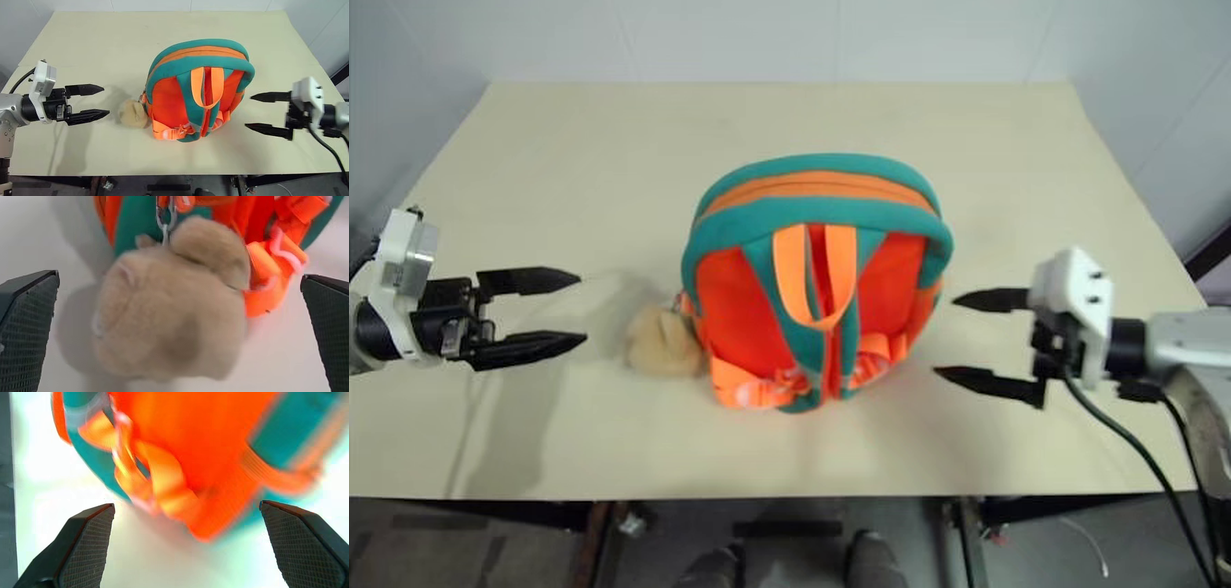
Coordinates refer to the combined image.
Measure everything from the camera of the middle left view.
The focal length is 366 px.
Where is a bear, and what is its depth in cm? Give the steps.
Location: (171, 302)
Endpoints: (166, 380), (177, 226)
Size in pixels = sqrt((177 - 166)^2 + (380 - 226)^2) = 154 px
Physical size ≈ 6.2 cm
Depth = focal length * physical size / size in pixels = 366 * 6.2 / 154 = 14.7 cm
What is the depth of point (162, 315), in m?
0.136
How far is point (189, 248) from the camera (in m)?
0.143
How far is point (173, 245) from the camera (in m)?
0.147
